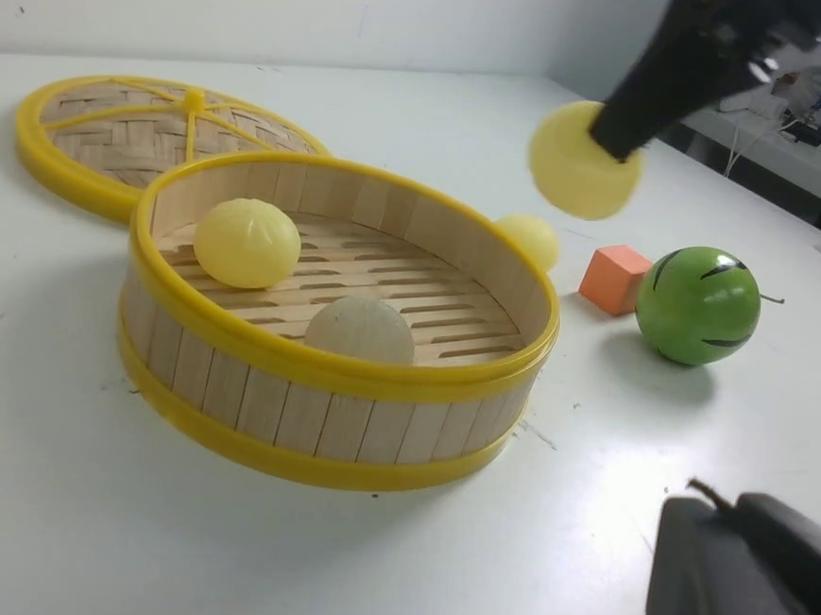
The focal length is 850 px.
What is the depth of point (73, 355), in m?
0.410
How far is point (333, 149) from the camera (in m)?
0.720
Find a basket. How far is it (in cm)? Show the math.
Position in the image: (333, 420)
Edge pixels: (128, 273), (536, 375)
Size in the image = √((536 - 128)² + (375 - 273)²) = 421 px
Physical size ≈ 19.7 cm
Depth = focal length × physical size / size in the image = 850 × 19.7 / 421 = 39.8 cm
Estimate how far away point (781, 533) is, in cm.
10.3
